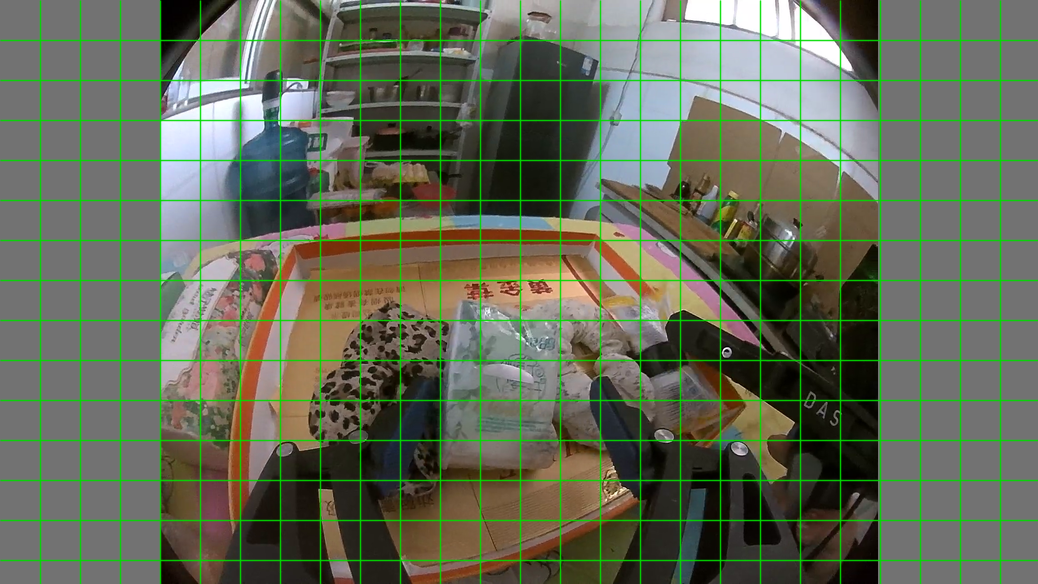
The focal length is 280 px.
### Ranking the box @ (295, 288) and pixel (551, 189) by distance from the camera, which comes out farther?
Pixel (551, 189)

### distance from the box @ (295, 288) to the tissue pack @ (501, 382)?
18.0 cm

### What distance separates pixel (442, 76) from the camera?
142.1 cm

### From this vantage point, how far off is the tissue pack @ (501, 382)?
12.0 cm

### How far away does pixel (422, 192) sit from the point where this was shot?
102.5 cm

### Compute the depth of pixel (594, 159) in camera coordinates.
176.3 cm

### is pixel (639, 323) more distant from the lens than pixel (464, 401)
Yes

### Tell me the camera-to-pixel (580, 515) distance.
10.9 cm

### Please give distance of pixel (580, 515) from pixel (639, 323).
13.0 cm

